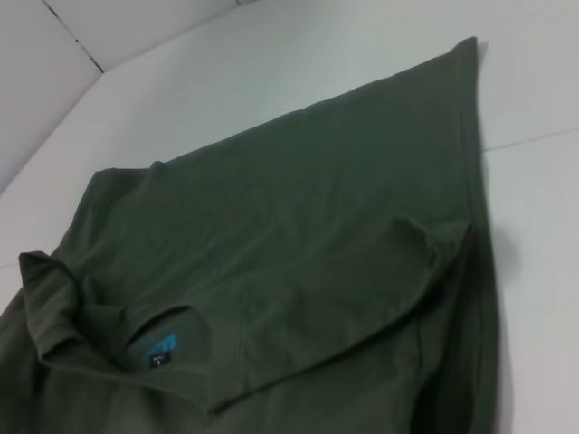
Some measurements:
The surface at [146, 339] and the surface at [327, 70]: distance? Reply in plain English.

Straight-line distance, the surface at [146, 339] to the surface at [327, 70]: 37.5 cm.

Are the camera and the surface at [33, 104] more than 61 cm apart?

Yep

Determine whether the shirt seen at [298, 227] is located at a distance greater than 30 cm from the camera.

Yep

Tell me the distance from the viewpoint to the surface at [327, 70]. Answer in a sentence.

The image puts the surface at [327, 70] at a depth of 65.2 cm.

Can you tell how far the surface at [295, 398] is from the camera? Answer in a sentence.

The estimated depth of the surface at [295, 398] from the camera is 33.6 cm.

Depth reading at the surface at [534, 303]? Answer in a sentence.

The camera is separated from the surface at [534, 303] by 30.4 cm.

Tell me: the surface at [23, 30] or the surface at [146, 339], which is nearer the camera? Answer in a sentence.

Of the two, the surface at [23, 30] and the surface at [146, 339], the one nearest the camera is the surface at [146, 339].

